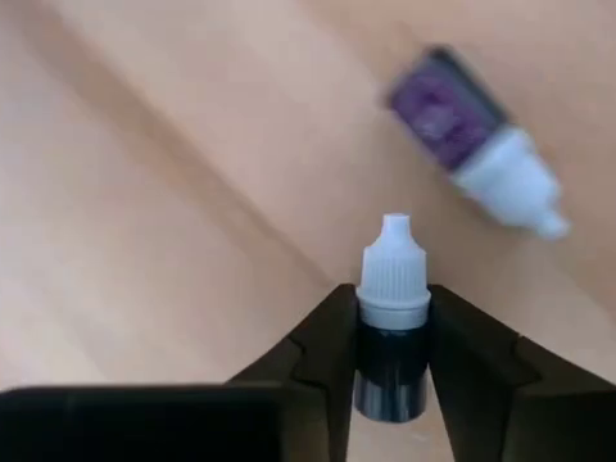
The white cap at (392, 290) is approximately 1.4 centimetres in width.
The longest measurement of the white cap at (392, 290) is around 2.5 centimetres.
Looking through the camera, the white cap at (392, 290) is about 9.1 centimetres away.
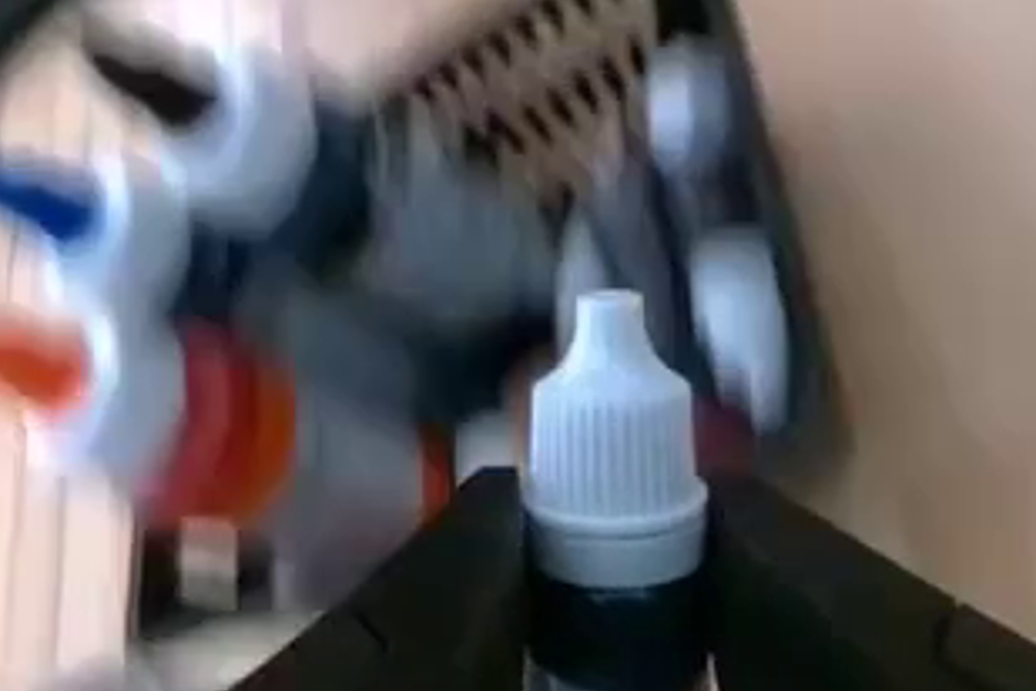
Looking through the camera, the white cap at (611, 461) is about 9.4 centimetres away.
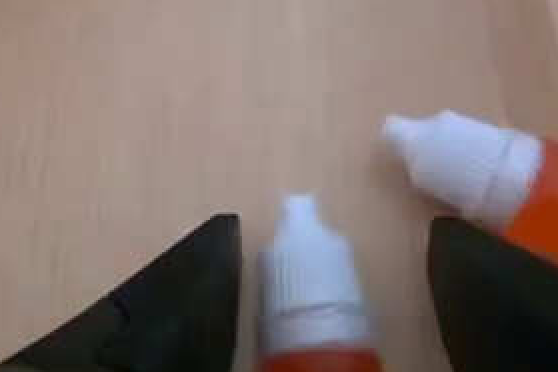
Looking through the camera, the white cap at (471, 159) is about 10.9 centimetres away.
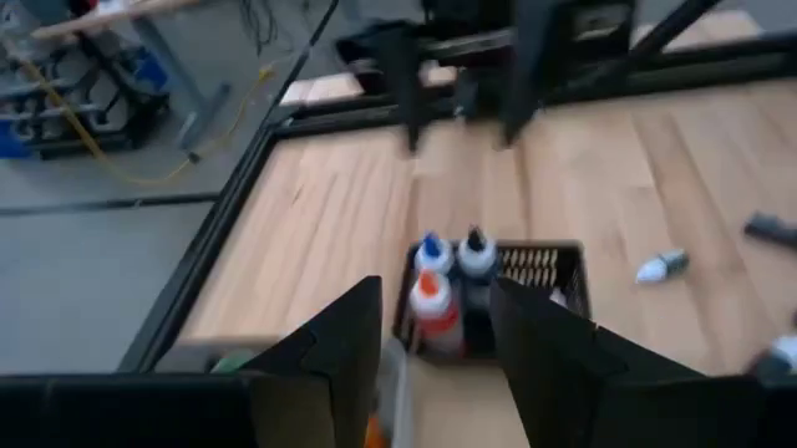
Looking through the camera, the small bottle at (432, 303) is about 30.0 centimetres away.
